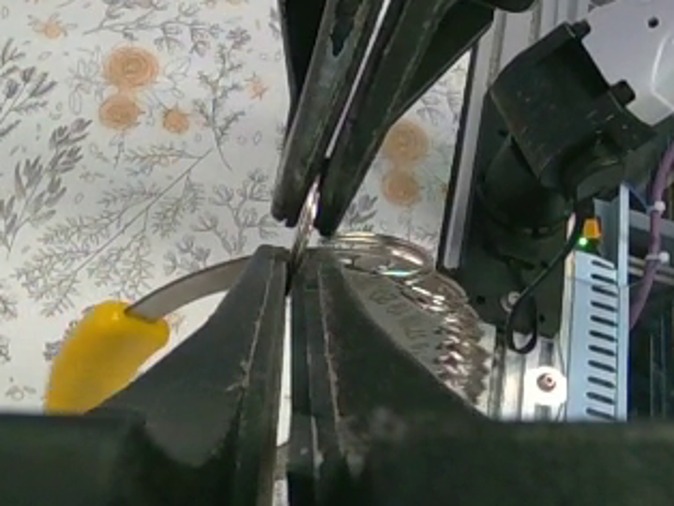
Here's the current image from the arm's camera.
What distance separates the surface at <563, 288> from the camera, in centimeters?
Looks like 57.0 centimeters.

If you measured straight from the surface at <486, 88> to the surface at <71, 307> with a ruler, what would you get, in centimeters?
Around 35.1 centimeters.

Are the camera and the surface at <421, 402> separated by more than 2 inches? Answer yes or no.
yes

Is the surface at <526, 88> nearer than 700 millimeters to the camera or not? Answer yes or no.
yes

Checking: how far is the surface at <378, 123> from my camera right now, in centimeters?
Its depth is about 13.5 centimeters.

